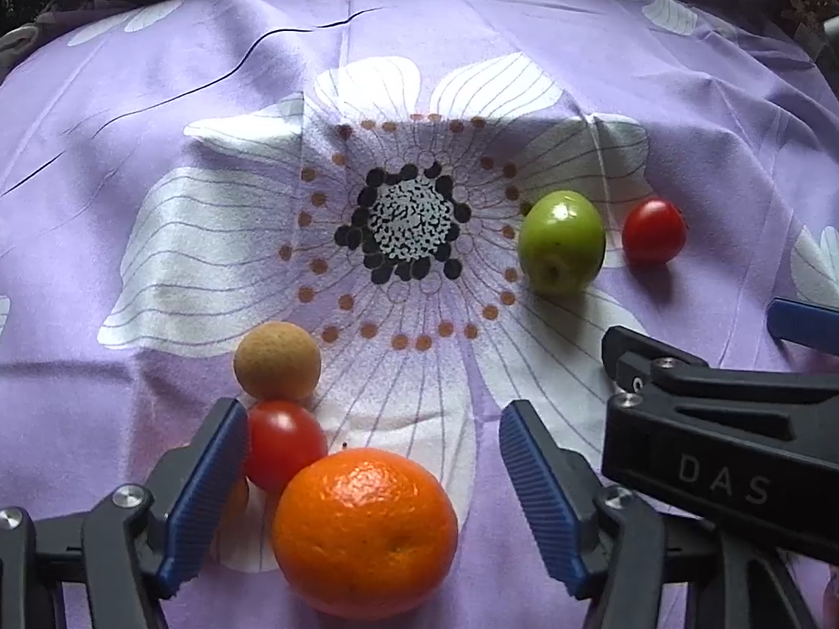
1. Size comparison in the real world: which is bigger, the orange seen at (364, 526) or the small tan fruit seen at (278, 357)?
orange
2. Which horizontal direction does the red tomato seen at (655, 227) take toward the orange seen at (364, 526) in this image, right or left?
left
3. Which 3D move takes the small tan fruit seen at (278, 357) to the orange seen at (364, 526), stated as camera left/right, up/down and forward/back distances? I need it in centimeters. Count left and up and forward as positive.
-2.7, -3.0, -4.5
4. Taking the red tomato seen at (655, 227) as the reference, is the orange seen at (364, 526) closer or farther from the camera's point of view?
closer
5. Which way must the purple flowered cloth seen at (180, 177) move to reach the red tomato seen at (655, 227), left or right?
right
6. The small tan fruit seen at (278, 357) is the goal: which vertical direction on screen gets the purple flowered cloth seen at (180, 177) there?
down
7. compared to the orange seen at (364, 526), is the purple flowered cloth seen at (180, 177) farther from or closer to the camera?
farther
